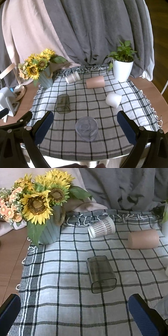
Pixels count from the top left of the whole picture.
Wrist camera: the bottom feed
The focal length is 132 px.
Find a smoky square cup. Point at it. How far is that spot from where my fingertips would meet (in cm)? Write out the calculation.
Where the fingertips would meet: pixel (74, 291), depth: about 13.1 cm
Smoky square cup: pixel (101, 274), depth: about 32.1 cm
Forward = object depth - fingertip depth = 32.1 - 13.1 = 19.0 cm
Right of the fingertips: about 6.8 cm
Down from the fingertips: about 0.9 cm
Straight-line distance = sqrt(forward^2 + right^2 + down^2) = sqrt(19.0^2 + 6.8^2 + 0.9^2) = 20.2 cm
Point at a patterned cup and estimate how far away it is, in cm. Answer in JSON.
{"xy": [101, 229], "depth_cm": 47.8}
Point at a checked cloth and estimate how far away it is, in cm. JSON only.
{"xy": [67, 317], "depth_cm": 30.6}
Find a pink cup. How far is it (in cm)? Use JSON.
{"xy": [143, 239], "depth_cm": 41.1}
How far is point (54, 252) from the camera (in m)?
0.479
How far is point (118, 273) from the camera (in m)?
0.383
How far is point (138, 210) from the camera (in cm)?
55.9
